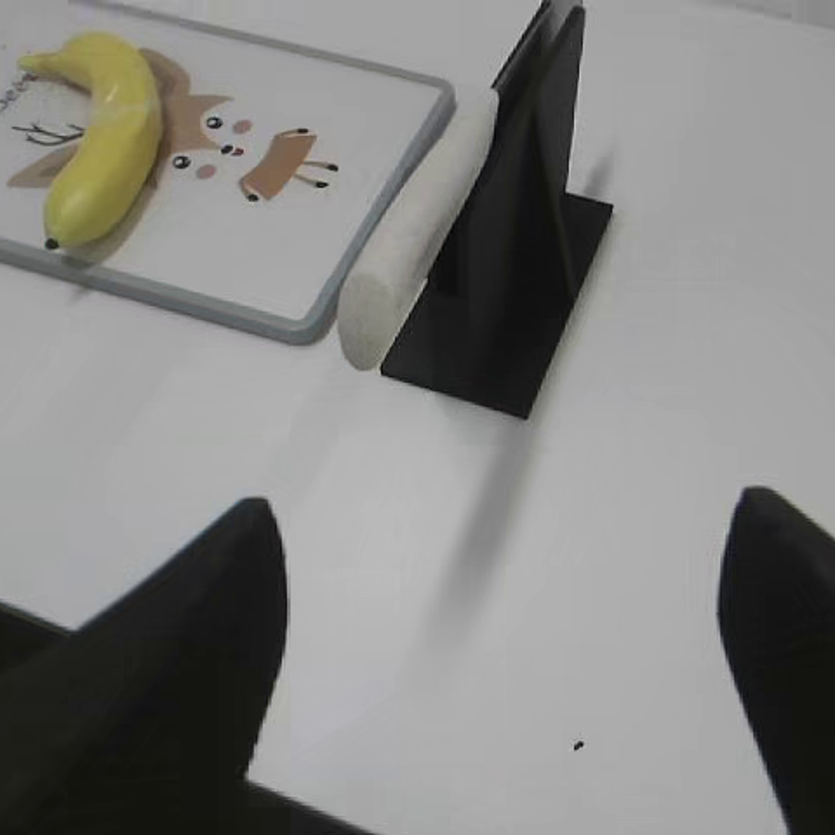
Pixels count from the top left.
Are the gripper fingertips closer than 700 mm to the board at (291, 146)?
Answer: Yes
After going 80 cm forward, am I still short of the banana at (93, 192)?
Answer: No
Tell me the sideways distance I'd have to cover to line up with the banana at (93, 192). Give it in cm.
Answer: 20.4 cm left
